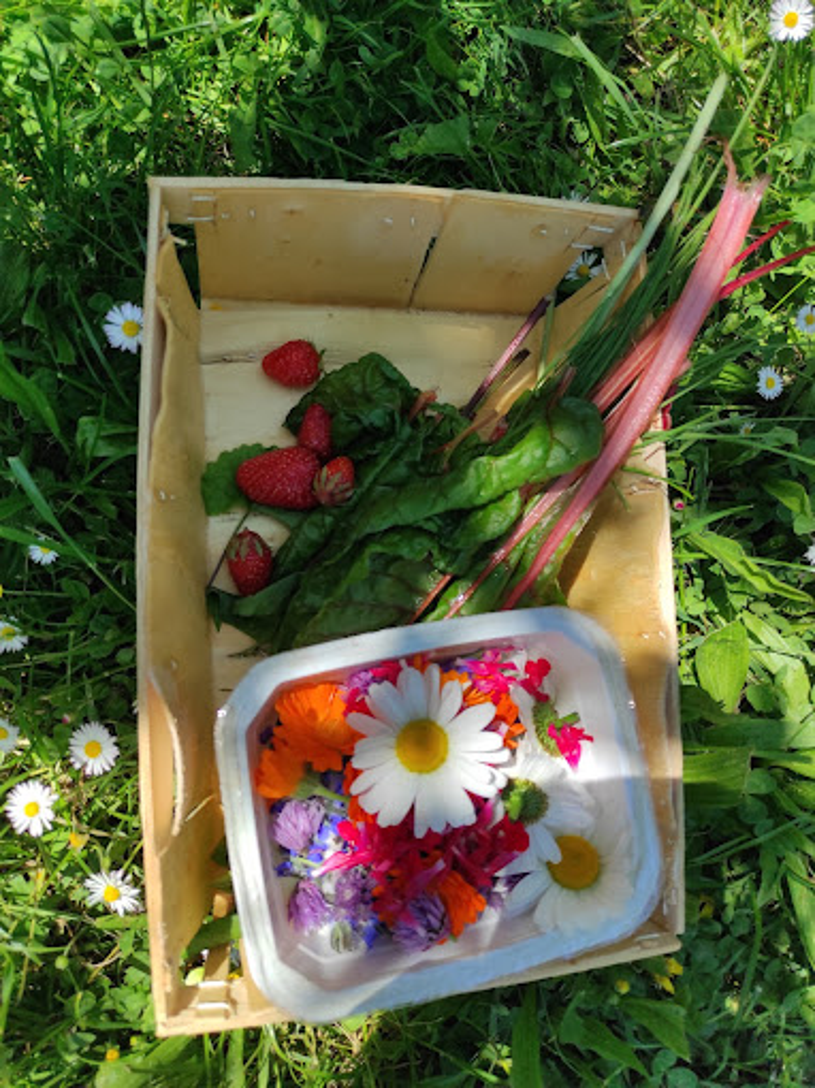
1. What depth would a depth sensor at the camera report for the white daisy located at (x=425, y=752)? Give it in centimetres. Roughly is fine. Answer in JSON.
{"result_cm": 54}
2. Estimate the real-world distance between the red strawberry located at (x=280, y=478) and the white plastic tray located at (x=493, y=933). Give it in centimetres. Roughly is fine. Answer in JSON.
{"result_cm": 23}
3. Range to the white plastic tray? Give it in centimetres. Roughly is fine. Answer in JSON.
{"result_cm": 54}
4. If you measured straight from the white daisy located at (x=425, y=752) to point (x=105, y=587) with a ruler, what would you get? Give it in centimetres. Roughly is fine. Answer in JSON.
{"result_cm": 20}
5. Am I right that point (x=18, y=103) is closer to the camera than point (x=301, y=835), or not? Answer in JSON.
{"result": false}
6. Estimate the camera's range to the rhubarb stalk located at (x=664, y=357). Give it in centimetres. Roughly is fine. Answer in JSON.
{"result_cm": 58}
7. What distance separates the red strawberry located at (x=280, y=478) from the camera? Give it in centimetres. Roughly is fine. Answer in JSON.
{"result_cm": 61}
8. Length of the straight line joining point (x=286, y=385) and the rhubarb stalk located at (x=664, y=357)? Give it in centimetres. Roughly is fine. Answer in JSON.
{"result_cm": 19}
